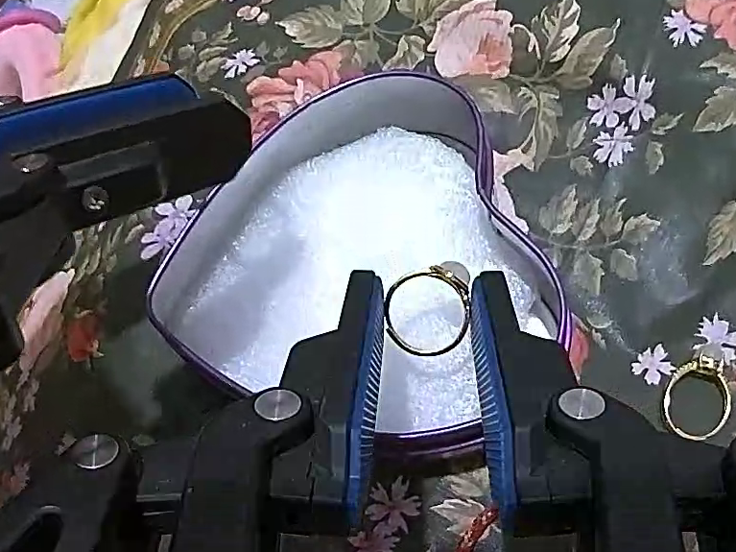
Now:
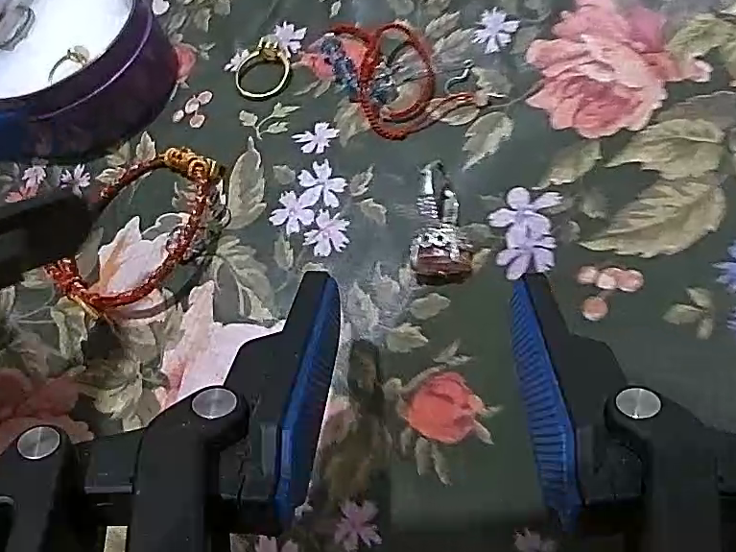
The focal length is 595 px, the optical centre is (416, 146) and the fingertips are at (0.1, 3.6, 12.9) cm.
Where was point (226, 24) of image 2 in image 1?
[631, 295]
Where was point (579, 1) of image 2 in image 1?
out of view
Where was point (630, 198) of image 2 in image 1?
out of view
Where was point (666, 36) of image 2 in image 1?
out of view
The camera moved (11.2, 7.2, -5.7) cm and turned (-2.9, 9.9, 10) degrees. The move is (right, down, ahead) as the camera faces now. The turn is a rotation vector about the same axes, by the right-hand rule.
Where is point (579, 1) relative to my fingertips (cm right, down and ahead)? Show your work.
Same point in image 1: out of view, so can't triangulate
Depth ≈ 18.8 cm
Right of the camera ≈ 5.4 cm
Down from the camera ≈ -4.8 cm
Offset = (right, down, depth) − fingertips = (5.4, -4.8, 18.8) − (0.1, 3.6, 12.9) = (5.3, -8.4, 5.9) cm
Between the fingers? no
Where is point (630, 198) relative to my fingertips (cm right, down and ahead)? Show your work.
Same point in image 1: out of view, so can't triangulate
Depth ≈ 14.2 cm
Right of the camera ≈ 5.4 cm
Down from the camera ≈ 1.3 cm
Offset = (right, down, depth) − fingertips = (5.4, 1.3, 14.2) − (0.1, 3.6, 12.9) = (5.3, -2.3, 1.3) cm
Between the fingers? no
